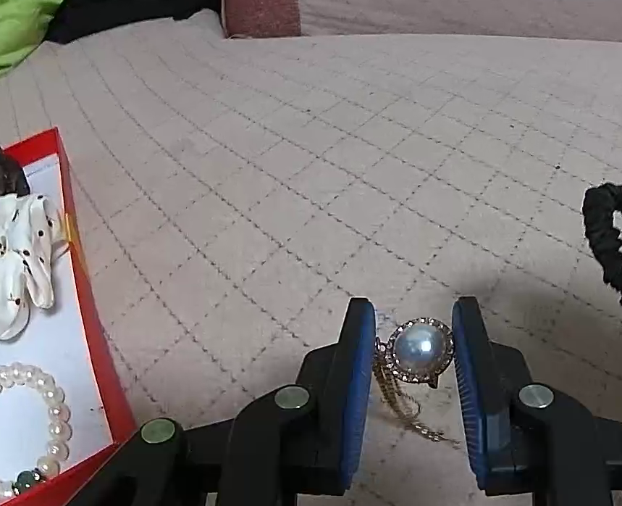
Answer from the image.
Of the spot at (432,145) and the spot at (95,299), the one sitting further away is the spot at (432,145).
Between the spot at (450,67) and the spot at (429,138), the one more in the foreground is the spot at (429,138).
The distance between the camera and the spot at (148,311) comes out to 21.4 cm.
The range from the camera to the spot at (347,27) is 48.5 cm.
